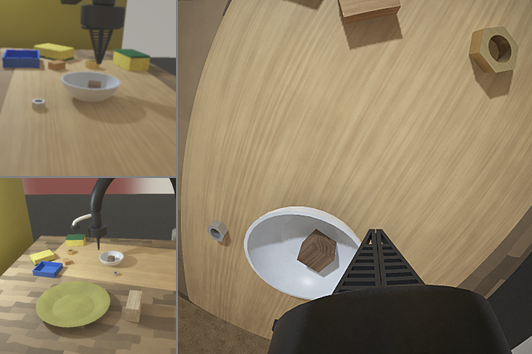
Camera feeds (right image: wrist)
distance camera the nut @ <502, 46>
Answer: About 118 millimeters
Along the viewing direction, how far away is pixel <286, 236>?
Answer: About 193 millimeters
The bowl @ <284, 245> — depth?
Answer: About 198 millimeters
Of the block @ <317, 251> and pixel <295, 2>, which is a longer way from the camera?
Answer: The block @ <317, 251>
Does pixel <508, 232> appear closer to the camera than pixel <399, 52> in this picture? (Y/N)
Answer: N
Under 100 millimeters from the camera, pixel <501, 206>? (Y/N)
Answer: N
